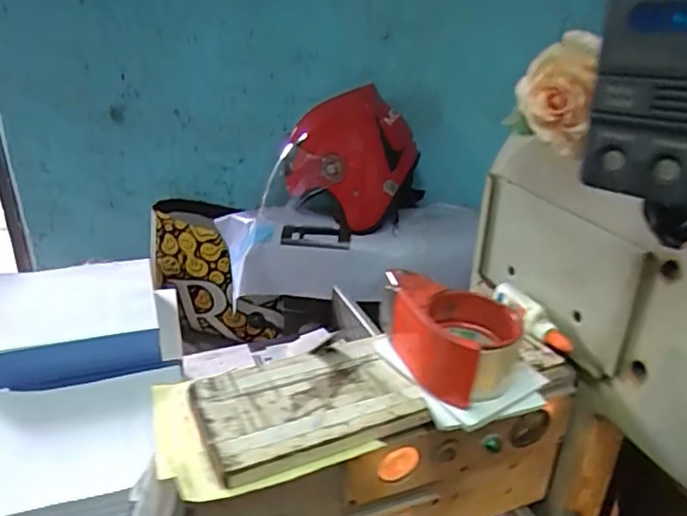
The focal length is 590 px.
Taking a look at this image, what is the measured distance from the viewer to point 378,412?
46.9 cm

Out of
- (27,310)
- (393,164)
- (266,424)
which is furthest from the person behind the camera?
(393,164)

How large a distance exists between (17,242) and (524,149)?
168.0 centimetres

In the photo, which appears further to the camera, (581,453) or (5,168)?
(5,168)

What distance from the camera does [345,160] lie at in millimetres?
1102

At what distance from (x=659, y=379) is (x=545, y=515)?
229 mm

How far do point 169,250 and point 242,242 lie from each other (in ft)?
0.79

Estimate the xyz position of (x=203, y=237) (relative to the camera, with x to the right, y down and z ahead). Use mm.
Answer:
(-318, -47, 1344)

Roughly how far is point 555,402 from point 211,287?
39.11 inches

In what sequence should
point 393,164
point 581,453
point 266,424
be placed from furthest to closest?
point 393,164 → point 581,453 → point 266,424

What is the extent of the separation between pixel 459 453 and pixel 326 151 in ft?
2.29

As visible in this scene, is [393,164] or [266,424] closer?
[266,424]

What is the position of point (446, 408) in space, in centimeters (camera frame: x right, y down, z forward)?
(8.1, 11.9, 46.8)

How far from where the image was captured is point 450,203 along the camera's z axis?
1.28 meters

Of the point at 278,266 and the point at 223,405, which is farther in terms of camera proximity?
the point at 278,266

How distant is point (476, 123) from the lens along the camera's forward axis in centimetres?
129.6

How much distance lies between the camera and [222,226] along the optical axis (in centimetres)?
132.0

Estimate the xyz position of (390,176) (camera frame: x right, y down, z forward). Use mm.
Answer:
(88, -152, 1111)

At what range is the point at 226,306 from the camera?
140.4cm

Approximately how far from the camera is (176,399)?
0.51m

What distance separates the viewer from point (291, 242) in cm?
115.2

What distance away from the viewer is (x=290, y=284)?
1174mm

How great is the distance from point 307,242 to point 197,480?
0.76 m
